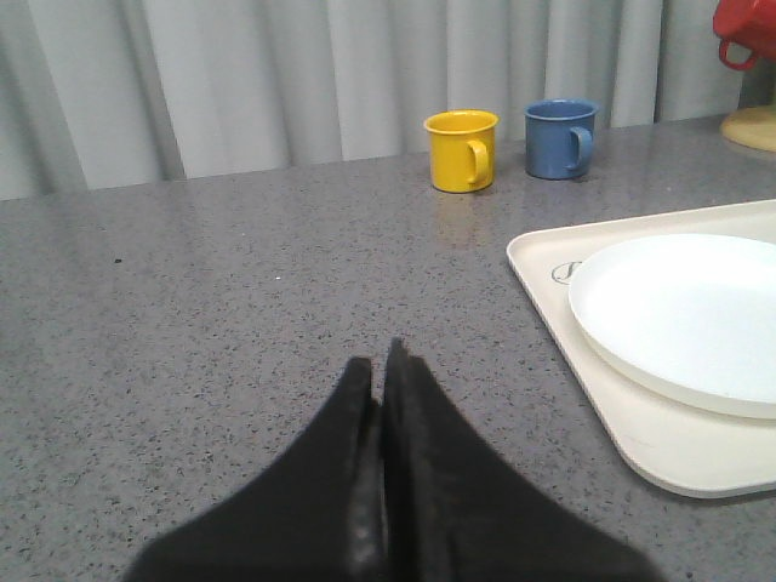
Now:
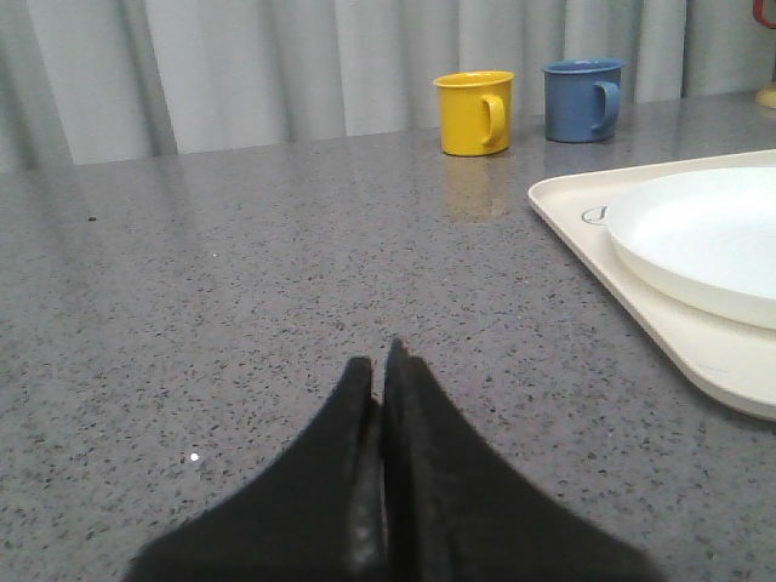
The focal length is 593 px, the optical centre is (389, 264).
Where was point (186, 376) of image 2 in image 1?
[225, 439]
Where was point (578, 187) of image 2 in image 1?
[551, 239]
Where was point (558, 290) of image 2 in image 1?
[528, 356]
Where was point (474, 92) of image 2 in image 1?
[461, 138]
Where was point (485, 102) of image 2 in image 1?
[471, 148]
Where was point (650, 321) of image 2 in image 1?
[597, 400]
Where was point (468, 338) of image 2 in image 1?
hidden
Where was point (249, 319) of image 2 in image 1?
[271, 380]
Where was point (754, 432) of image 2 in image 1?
[666, 502]
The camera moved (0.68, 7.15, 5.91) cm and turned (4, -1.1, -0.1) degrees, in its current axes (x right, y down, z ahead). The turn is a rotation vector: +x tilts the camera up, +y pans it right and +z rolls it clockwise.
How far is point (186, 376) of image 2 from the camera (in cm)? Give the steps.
Match in image 1: (225, 439)
Lens distortion: small
Without the rotation = (225, 439) rotated by (-4, 1.1, 0.1) degrees = (233, 484)
Shift in y = 484 − 376 = 108 px
Pixels from centre = 484 − 264 = 220 px
Depth = (focal length × move down − pixels from centre × move ahead) ÷ shift = (593 × 7.15 − 220 × 5.91) ÷ 108 = (4239.95 − 1300.2) ÷ 108 = 2939.75 ÷ 108 = 27.2 cm
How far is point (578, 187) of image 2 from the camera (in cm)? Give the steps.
Match in image 1: (551, 239)
Lens distortion: small
Without the rotation = (551, 239) rotated by (-4, 1.1, 0.1) degrees = (563, 281)
Shift in y = 281 − 187 = 94 px
Pixels from centre = 281 − 264 = 17 px
Depth = (focal length × move down − pixels from centre × move ahead) ÷ shift = (593 × 7.15 − 17 × 5.91) ÷ 94 = (4239.95 − 100.47) ÷ 94 = 4139.48 ÷ 94 = 44.0 cm
